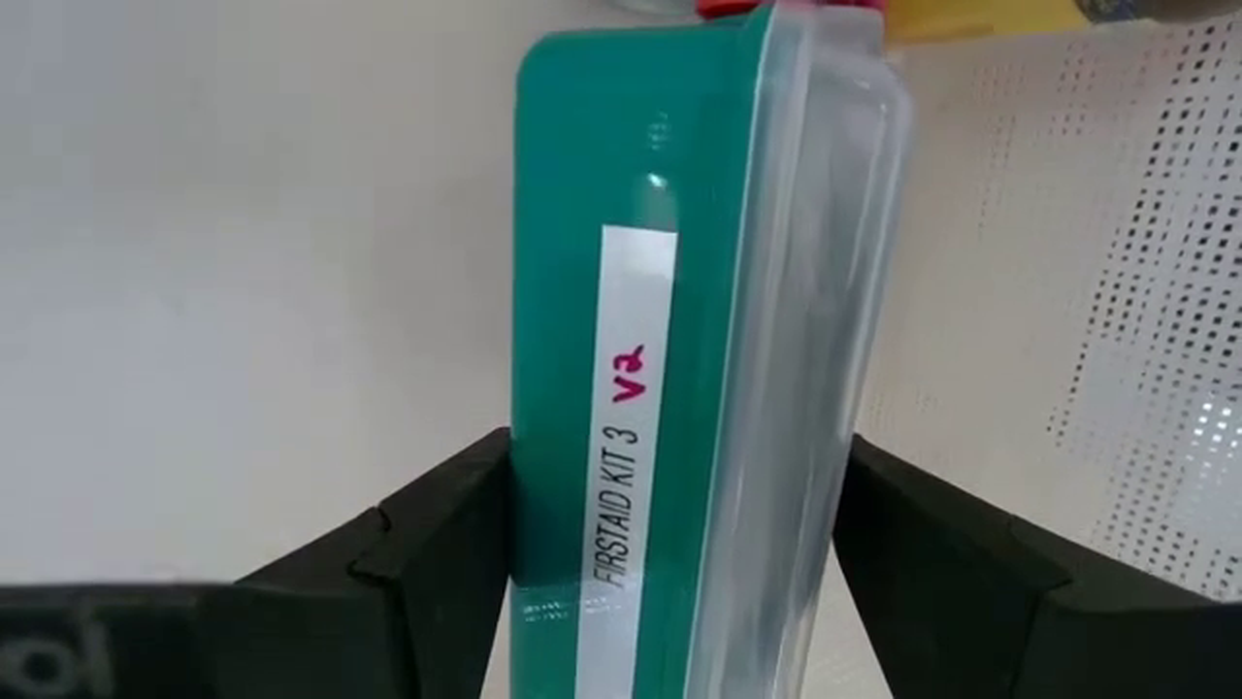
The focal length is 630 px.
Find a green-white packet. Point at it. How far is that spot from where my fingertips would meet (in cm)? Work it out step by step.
Where the fingertips would meet: pixel (683, 465), depth ≈ 11.0 cm
Green-white packet: pixel (658, 466), depth ≈ 8.0 cm
Ahead = object depth - fingertip depth = 8.0 - 11.0 = -3.0 cm
Right of the fingertips ≈ -0.6 cm
Down from the fingertips ≈ -0.5 cm
Total distance = √(ahead² + right² + down²) = √((-3.0)² + (-0.6)² + (-0.5)²) = 3.1 cm
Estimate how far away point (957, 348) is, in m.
0.314
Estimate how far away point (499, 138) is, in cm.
16.8
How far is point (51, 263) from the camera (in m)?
0.132
